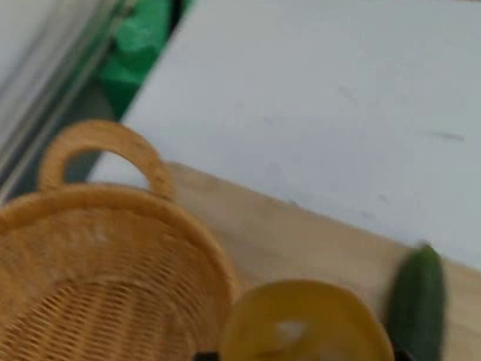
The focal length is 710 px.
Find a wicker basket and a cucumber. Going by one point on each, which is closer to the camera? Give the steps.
Wicker basket: at (66, 314), depth ≈ 56.2 cm
Cucumber: at (416, 308), depth ≈ 45.7 cm
Compare the depths: 45.7 < 56.2
Closer: cucumber
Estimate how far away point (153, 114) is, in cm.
68.2
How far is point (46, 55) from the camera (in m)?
0.794
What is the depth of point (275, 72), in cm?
66.8
